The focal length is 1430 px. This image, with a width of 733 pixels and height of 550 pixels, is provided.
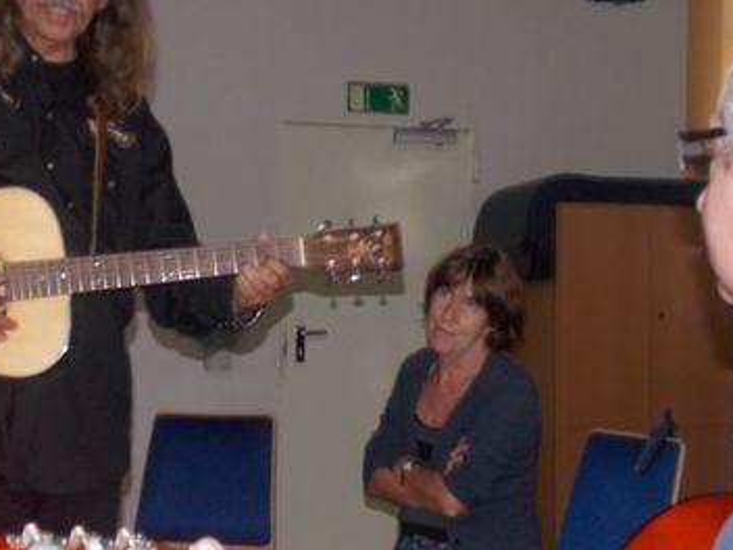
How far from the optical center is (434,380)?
3.98 meters

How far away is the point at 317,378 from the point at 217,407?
1.73 ft

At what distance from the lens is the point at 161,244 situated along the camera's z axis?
2.78m

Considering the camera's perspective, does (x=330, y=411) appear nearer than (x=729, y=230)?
No

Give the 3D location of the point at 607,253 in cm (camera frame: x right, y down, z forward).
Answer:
(115, -10, 686)

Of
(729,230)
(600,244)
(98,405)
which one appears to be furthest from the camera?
(600,244)

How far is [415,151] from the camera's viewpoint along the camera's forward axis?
746 cm

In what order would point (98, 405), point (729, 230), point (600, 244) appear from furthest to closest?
point (600, 244) → point (98, 405) → point (729, 230)

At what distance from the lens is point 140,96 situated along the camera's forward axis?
2660 mm

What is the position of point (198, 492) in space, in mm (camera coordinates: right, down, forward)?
(-523, 679, 4422)

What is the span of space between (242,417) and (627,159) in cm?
389

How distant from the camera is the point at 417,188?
24.5 feet

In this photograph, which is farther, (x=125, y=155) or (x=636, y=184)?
(x=636, y=184)

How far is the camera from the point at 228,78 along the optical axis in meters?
7.17

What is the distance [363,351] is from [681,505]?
5.42 meters

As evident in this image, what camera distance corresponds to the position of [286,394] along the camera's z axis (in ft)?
23.6

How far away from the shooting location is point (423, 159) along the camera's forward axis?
748cm

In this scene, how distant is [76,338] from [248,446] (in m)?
1.99

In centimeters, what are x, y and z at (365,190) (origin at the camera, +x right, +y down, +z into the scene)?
(-1, -43, 737)

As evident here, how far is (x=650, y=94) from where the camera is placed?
306 inches

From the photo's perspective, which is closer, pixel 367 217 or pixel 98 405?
pixel 98 405

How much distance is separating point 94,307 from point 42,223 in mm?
175

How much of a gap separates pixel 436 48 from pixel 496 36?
1.13 ft
